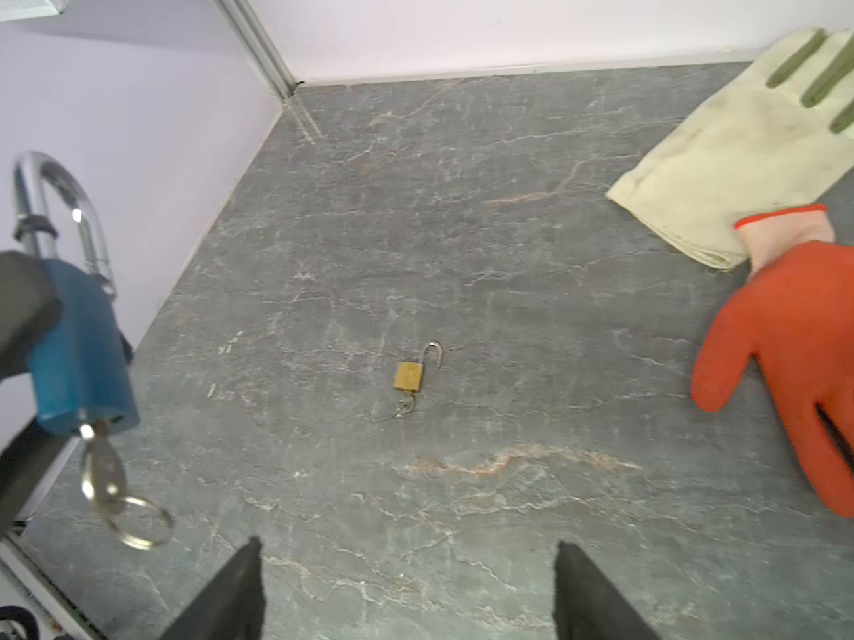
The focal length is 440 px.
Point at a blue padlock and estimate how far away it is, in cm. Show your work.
Pixel: (79, 369)
Edge pixels: (38, 152), (88, 424)
Size in the image = sqrt((88 - 38)^2 + (424 - 152)^2) = 277 px
Physical size ≈ 6.6 cm
Distance from the camera = focal length * physical size / size in the image = 440 * 6.6 / 277 = 10.5 cm
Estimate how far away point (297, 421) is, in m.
0.447
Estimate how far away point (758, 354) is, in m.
0.315
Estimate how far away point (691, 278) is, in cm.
36.8
